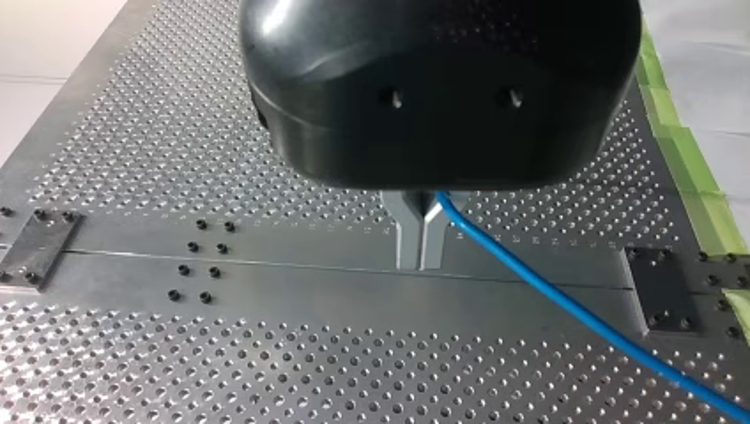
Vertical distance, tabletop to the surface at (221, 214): 0 centimetres
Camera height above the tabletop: 44 centimetres
